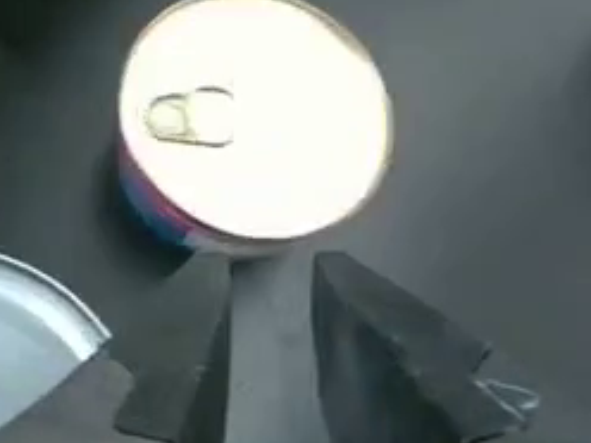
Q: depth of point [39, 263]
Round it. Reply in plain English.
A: Around 10 in.
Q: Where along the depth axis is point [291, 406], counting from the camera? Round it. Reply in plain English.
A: 10 in, roughly.
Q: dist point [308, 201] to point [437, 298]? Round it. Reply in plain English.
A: Estimated: 3 in.
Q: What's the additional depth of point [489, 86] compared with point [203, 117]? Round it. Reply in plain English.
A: Estimated 4 in.
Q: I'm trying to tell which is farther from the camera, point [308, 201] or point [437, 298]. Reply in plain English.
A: That's point [437, 298].
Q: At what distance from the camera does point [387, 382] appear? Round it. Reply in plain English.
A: 3 in from the camera.
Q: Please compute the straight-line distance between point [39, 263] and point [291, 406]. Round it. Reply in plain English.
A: It's about 4 in.
